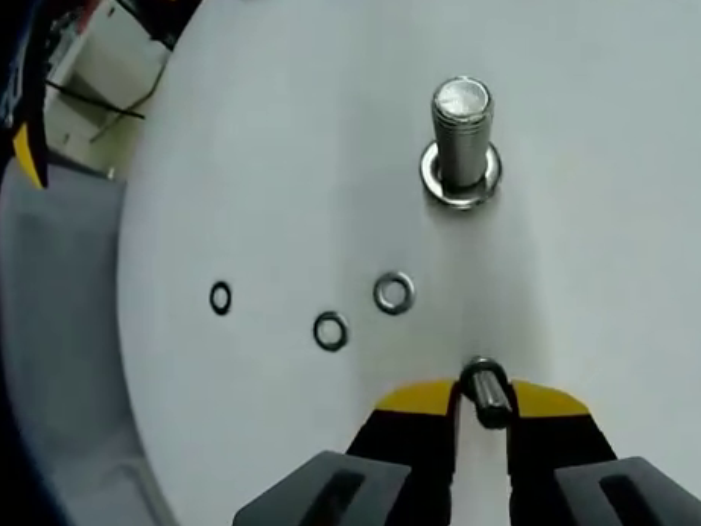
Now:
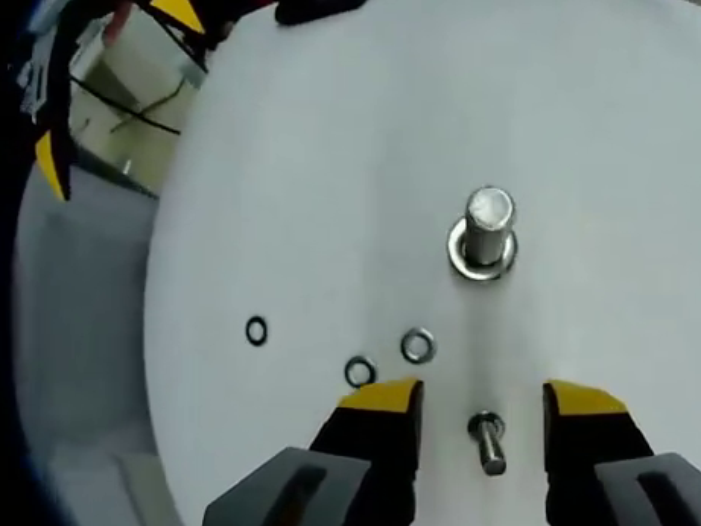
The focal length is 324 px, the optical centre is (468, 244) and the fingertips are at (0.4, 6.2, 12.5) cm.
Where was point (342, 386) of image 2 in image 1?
[312, 348]
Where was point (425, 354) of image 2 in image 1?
[403, 301]
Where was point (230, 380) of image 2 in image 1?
[199, 358]
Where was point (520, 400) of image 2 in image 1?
[514, 346]
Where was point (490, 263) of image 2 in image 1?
[471, 185]
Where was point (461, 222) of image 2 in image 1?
[433, 146]
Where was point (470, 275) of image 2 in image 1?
[449, 201]
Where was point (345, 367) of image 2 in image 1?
[314, 325]
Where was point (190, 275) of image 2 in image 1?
[158, 251]
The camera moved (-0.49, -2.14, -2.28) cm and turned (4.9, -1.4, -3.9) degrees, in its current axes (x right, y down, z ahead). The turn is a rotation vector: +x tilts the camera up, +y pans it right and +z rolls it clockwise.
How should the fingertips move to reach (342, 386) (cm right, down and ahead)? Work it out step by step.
Match in image 1: (312, 348)
Lens distortion: large, but it has little effect on this depth
Corrected for the turn = (312, 348) rotated by (-4.9, 1.4, 3.9) degrees = (309, 367)
Parallax in x = 309 - 342 = -33 px
Pixels from centre = 309 - 468 = -159 px
Depth = (focal length * move right - pixels from centre * move ahead) / parallax = (324 * (-0.49) - (-159) * (-2.28)) / (-33) = (-158.76 - 362.52) / (-33) = -521.28 / (-33) = 15.8 cm
Right of the camera ≈ -7.0 cm
Down from the camera ≈ 7.9 cm
Offset = (right, down, depth) - fingertips = (-7.0, 7.9, 15.8) - (0.4, 6.2, 12.5) = (-7.4, 1.7, 3.3) cm
Between the fingers? no
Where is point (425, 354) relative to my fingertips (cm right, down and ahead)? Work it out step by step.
Match in image 1: (403, 301)
Lens distortion: too large to triangulate
Estimated depth ≈ 16.0 cm
Right of the camera ≈ -2.2 cm
Down from the camera ≈ 5.7 cm
Offset = (right, down, depth) - fingertips = (-2.2, 5.7, 16.0) - (0.4, 6.2, 12.5) = (-2.6, -0.5, 3.5) cm
Between the fingers? no
